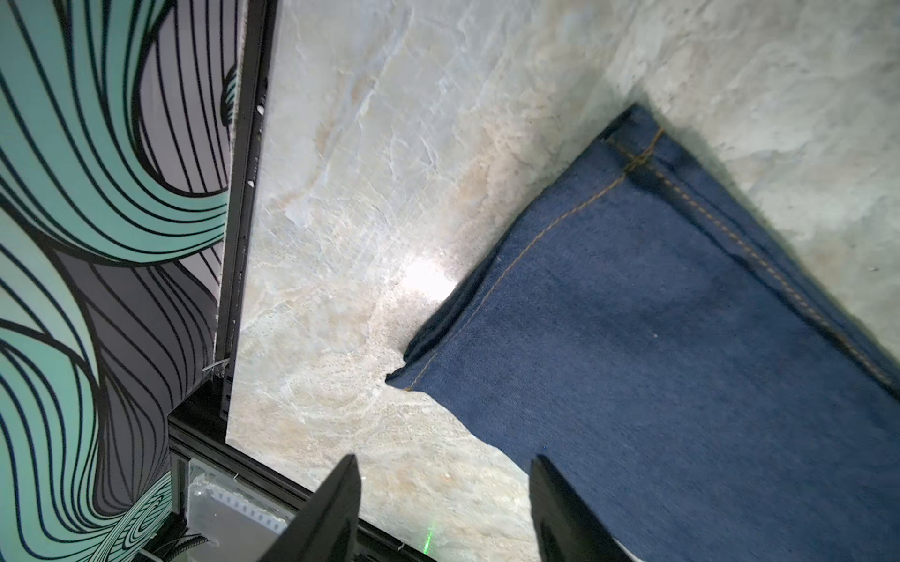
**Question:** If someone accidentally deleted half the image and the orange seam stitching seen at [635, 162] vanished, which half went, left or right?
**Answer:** right

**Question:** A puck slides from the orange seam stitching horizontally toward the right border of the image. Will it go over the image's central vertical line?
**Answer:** no

